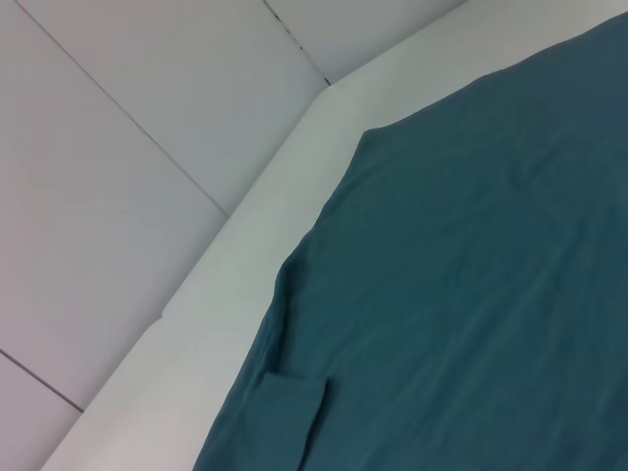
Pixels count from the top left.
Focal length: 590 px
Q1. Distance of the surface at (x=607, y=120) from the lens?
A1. Roughly 45.4 centimeters

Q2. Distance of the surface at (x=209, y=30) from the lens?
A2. Roughly 104.5 centimeters

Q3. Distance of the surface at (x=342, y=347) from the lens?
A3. Roughly 46.8 centimeters

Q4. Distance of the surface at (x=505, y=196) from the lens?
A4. Roughly 47.0 centimeters

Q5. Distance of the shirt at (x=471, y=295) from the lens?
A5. Roughly 40.9 centimeters

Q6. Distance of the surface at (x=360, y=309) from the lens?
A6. Roughly 49.3 centimeters

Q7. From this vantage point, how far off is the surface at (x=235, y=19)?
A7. Roughly 108.5 centimeters

